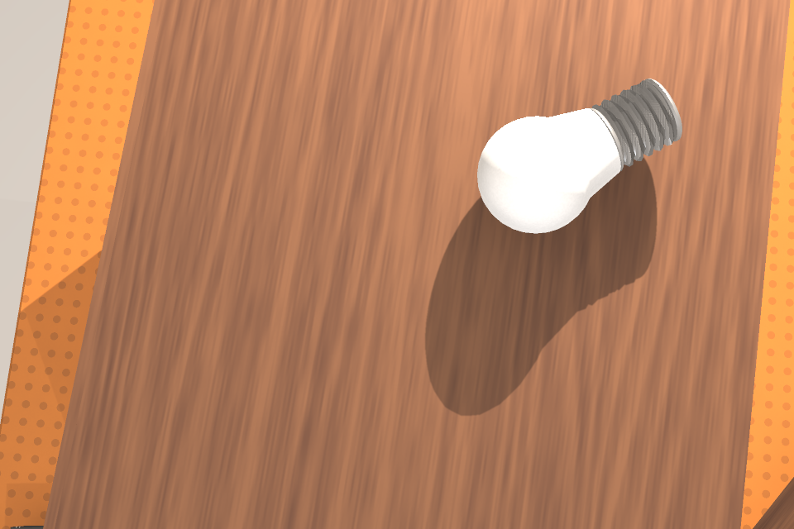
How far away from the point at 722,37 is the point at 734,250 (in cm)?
8.4

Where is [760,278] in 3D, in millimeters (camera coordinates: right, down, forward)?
(134, 5, 426)

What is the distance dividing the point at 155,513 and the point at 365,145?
0.509ft

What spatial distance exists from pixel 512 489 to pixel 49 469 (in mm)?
405

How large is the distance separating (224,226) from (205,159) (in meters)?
0.03

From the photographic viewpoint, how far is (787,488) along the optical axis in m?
0.71

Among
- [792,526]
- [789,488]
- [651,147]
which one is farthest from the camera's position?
[789,488]

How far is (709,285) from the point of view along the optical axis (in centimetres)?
42.6

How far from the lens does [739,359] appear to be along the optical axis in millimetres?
420

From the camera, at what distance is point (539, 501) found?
0.41 m

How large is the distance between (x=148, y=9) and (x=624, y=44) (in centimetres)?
43.2

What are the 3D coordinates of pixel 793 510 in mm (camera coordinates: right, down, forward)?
(229, 142, 665)

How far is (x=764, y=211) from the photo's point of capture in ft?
1.42

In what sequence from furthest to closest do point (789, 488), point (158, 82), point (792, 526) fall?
point (789, 488), point (792, 526), point (158, 82)

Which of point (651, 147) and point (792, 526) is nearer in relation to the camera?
point (651, 147)

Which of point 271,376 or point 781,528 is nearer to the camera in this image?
point 271,376

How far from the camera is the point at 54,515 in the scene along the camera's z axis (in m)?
0.41

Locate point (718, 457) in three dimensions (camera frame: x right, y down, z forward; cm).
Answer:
(11.5, 6.9, 41.3)

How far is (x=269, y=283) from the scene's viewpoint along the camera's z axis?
42.6 centimetres

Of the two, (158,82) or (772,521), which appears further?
(772,521)

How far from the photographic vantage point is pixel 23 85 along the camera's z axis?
4.906 feet

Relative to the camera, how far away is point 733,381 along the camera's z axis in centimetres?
41.9

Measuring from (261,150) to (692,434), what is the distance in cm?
19.0
